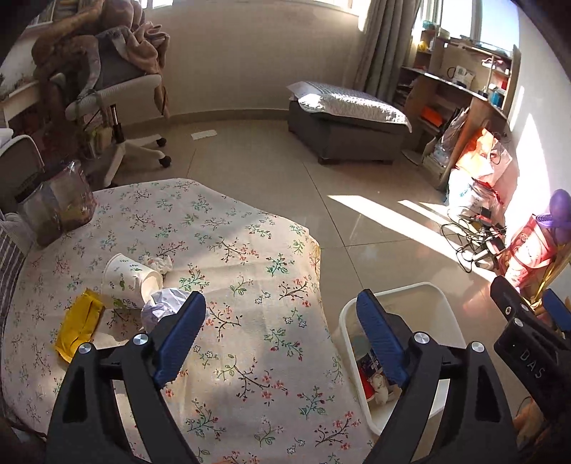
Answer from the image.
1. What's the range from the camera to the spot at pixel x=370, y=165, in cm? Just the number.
118.9
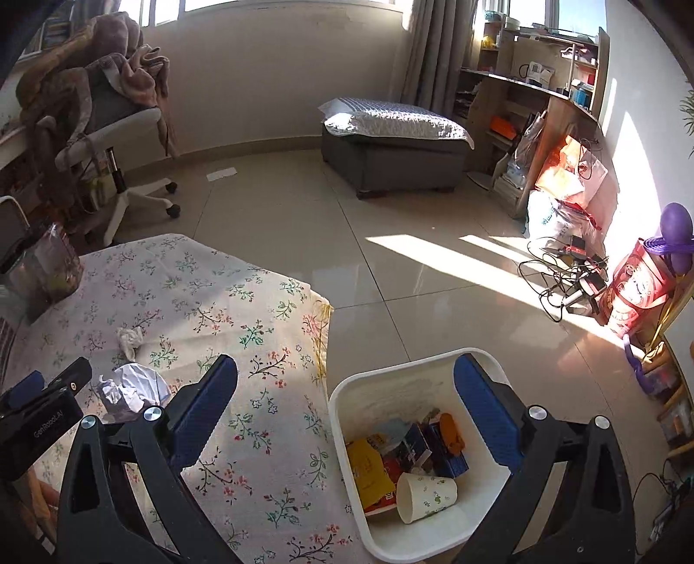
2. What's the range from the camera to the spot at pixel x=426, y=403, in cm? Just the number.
39.4
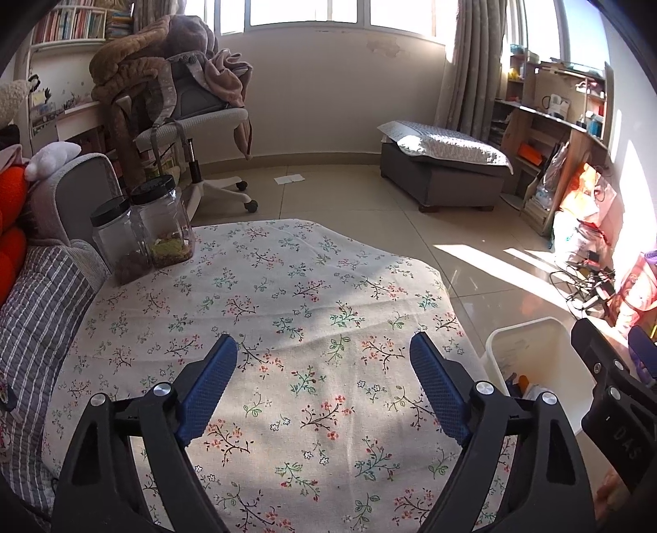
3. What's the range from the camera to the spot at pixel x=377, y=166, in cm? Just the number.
167.0
